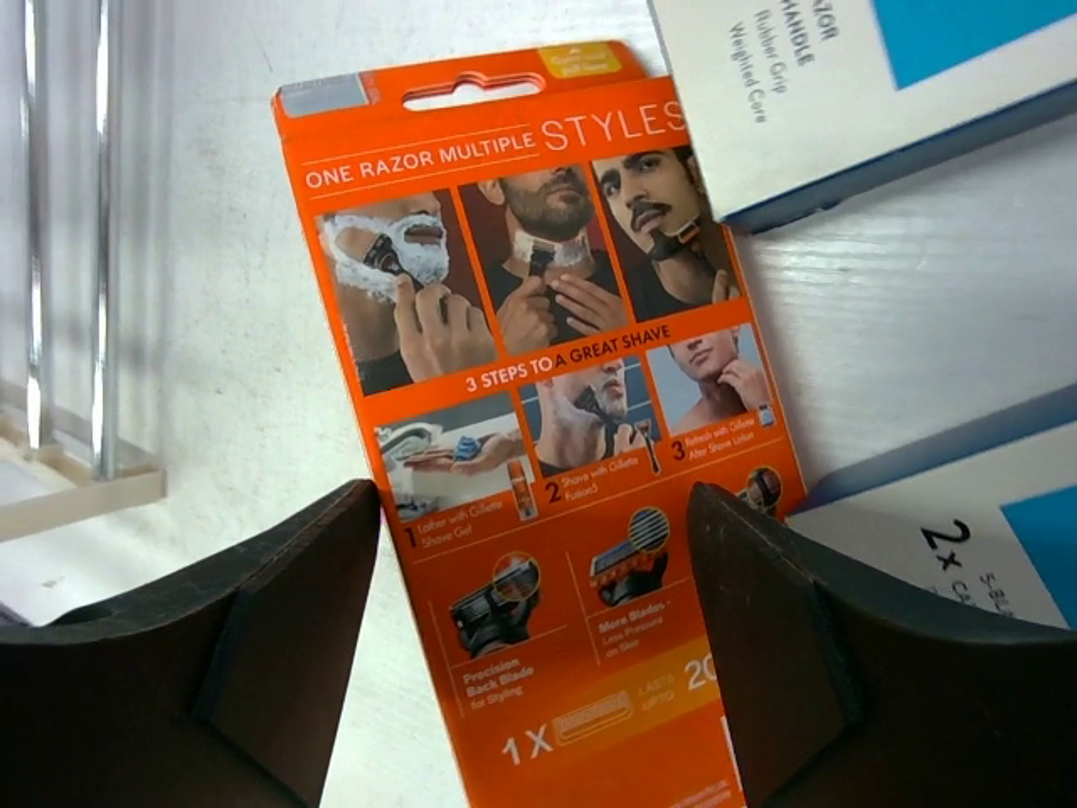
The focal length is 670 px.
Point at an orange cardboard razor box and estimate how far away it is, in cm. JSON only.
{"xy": [541, 312], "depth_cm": 15.5}
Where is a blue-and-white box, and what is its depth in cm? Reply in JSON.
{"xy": [817, 101], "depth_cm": 13.8}
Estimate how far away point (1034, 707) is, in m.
0.048
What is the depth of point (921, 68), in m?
0.128
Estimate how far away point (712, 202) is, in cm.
15.1
